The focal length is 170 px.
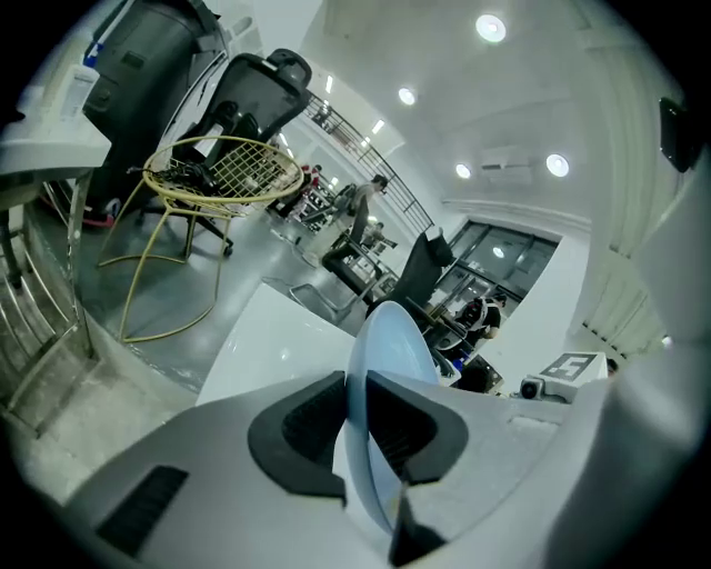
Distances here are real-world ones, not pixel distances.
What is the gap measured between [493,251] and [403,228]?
3116 millimetres

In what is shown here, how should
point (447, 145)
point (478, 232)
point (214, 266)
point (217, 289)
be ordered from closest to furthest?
point (217, 289), point (214, 266), point (447, 145), point (478, 232)

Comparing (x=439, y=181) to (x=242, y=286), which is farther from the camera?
(x=439, y=181)

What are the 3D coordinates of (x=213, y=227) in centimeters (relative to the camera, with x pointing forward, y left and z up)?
(88.1, 91.4, 39.6)

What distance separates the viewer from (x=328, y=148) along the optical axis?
14.035 feet

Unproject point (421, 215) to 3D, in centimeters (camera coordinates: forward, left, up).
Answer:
(577.1, -253.9, 272.2)

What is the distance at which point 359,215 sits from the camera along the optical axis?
116.9 centimetres

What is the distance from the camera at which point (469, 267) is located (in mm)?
4370

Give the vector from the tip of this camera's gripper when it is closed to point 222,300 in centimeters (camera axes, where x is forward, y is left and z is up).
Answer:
(62.2, 67.5, -1.3)

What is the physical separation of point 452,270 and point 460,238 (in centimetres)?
146.1

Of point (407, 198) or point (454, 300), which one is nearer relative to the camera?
point (454, 300)

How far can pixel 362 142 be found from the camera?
4464 millimetres

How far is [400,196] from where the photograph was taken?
535.8cm

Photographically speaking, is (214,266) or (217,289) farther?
(214,266)

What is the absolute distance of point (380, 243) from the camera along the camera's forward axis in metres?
2.819

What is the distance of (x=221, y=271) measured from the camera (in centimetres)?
87.6

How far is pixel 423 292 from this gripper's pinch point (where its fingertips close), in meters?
1.194

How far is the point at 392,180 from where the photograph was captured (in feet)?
16.745

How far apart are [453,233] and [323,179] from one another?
15.438 ft

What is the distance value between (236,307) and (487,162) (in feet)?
18.890

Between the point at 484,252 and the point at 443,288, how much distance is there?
1.695 metres

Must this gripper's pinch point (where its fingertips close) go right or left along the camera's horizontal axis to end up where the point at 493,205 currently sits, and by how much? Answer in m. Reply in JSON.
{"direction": "right", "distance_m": 4.190}

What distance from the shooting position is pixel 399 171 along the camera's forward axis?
5.034 metres

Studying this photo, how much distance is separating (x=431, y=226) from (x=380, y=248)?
14.446ft

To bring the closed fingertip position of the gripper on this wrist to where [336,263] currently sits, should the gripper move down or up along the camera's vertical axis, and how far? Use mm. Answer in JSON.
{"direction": "up", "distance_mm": 226}

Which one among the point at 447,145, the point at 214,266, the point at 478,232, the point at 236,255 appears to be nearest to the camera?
the point at 214,266

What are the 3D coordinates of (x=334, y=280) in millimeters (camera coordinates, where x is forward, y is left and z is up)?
(2644, 297, 110)
